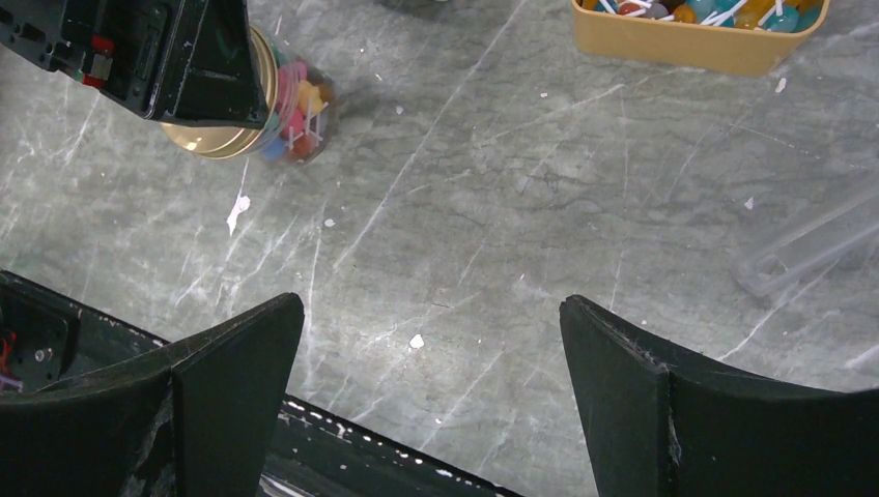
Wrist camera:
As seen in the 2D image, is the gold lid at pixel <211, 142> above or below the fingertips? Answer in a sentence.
The gold lid at pixel <211, 142> appears above the fingertips in the 2D image.
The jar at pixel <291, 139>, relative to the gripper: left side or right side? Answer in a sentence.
To bring the tool in line with the jar at pixel <291, 139>, nudge it left.
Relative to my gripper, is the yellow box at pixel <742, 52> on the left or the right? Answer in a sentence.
Relative to the gripper, the yellow box at pixel <742, 52> is on the right.
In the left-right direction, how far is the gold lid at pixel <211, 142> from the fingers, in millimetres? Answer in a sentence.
The left/right gap between the gripper fingers and the gold lid at pixel <211, 142> measures 131mm left.
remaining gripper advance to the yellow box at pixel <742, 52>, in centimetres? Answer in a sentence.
To be level with the yellow box at pixel <742, 52>, the gripper must still advance 14.0cm.
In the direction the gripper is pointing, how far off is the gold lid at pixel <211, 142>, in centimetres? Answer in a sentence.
The fingertips would come level with the gold lid at pixel <211, 142> after a forward move of 13.0cm.
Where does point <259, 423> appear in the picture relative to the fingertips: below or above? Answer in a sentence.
In the picture, point <259, 423> is below the fingertips.
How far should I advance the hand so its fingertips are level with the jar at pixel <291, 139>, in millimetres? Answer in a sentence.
For the fingertips to be even with the jar at pixel <291, 139>, the arm must advance 169mm.
